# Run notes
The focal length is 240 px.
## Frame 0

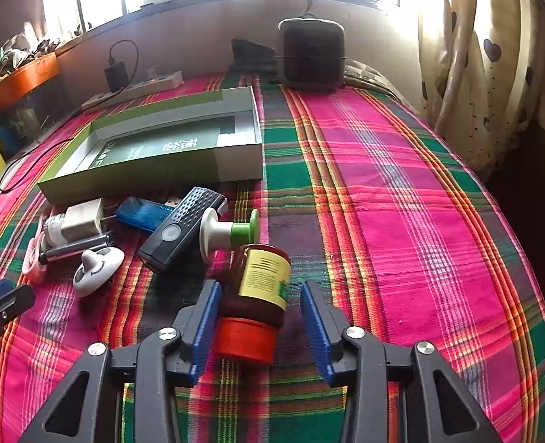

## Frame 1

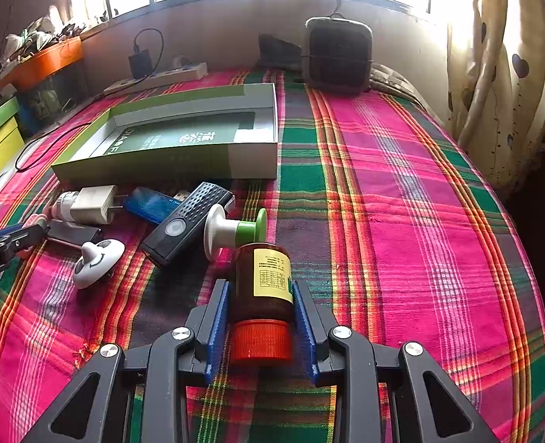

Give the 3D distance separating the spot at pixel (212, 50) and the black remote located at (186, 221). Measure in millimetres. ~543 mm
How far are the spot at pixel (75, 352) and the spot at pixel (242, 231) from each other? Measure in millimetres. ~136 mm
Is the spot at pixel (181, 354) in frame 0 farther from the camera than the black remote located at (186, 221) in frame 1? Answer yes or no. no
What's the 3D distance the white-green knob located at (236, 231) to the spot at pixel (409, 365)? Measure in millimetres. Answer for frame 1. ~107 mm
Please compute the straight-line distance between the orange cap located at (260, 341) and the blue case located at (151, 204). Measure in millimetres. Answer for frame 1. ~128 mm
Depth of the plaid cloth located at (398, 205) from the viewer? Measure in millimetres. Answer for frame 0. ~185 mm
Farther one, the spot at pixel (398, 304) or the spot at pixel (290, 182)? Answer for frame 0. the spot at pixel (290, 182)
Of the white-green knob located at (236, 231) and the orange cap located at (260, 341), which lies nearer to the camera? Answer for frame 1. the orange cap
